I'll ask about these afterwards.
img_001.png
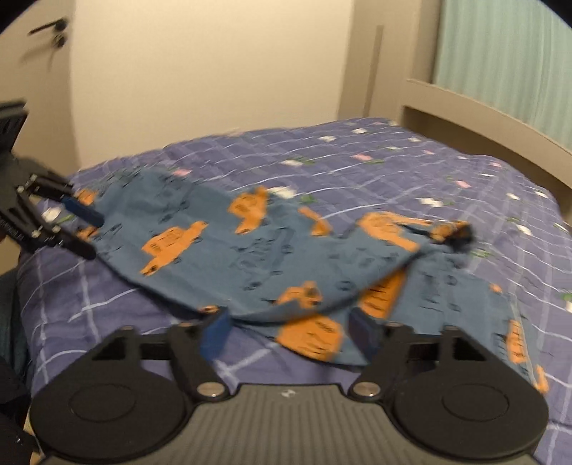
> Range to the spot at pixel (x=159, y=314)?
About 203 mm
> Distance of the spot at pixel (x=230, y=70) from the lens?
About 1212 mm
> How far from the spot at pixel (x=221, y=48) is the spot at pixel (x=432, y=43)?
About 1598 mm
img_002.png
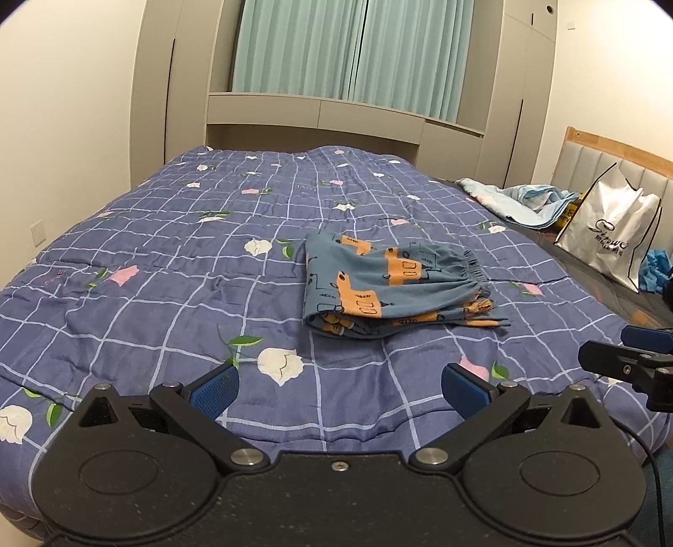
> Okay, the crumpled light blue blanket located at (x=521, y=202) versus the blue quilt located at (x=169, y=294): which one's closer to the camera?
The blue quilt
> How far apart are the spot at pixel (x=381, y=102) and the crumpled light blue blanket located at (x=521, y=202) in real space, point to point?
About 1456 mm
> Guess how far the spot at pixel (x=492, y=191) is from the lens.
About 1290 mm
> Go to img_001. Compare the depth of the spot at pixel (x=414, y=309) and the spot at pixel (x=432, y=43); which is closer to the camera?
The spot at pixel (x=414, y=309)
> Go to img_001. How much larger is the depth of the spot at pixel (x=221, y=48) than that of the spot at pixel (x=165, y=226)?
About 794 mm
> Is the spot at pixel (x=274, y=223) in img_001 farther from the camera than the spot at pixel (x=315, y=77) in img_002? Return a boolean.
False
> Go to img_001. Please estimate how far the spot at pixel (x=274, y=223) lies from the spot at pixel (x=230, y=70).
About 1350 mm
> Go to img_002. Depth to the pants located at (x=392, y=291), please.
About 317 mm
